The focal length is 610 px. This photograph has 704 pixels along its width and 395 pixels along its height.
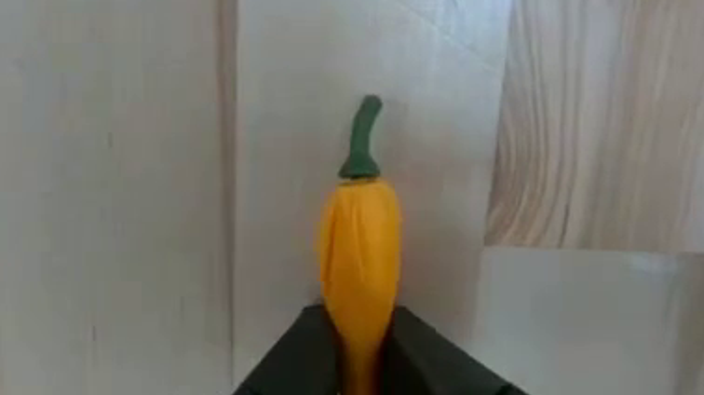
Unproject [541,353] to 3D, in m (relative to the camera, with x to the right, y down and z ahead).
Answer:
(0.034, 0.028, 0.111)

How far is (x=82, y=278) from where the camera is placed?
3.94 inches

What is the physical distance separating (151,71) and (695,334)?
0.105 m

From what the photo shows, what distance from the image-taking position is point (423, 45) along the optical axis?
98 millimetres

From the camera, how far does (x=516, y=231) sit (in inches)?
4.18

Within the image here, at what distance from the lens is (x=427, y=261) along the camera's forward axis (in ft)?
0.347

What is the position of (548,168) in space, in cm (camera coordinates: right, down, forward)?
(3.2, -0.5, 10.4)

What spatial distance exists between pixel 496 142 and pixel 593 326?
38 mm

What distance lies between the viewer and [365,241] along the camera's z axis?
9.3 centimetres

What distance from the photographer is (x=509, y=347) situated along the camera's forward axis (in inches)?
4.35

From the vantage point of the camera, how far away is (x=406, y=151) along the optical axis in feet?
0.333

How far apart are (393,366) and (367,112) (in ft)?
0.131

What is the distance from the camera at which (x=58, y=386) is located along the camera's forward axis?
0.340 feet

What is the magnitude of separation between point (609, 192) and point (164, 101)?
2.96 inches

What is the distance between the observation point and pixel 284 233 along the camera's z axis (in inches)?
4.02

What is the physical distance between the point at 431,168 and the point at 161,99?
45 millimetres

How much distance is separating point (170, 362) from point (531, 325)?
65 millimetres

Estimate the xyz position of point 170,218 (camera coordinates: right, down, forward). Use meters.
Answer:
(-0.031, 0.004, 0.100)
